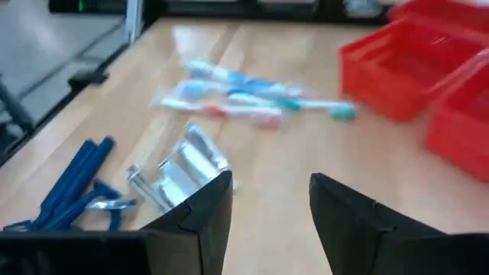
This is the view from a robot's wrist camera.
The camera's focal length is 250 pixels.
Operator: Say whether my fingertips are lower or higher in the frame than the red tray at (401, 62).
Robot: lower
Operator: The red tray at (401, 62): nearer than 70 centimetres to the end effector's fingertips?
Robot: yes
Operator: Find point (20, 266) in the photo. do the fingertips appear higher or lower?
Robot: higher
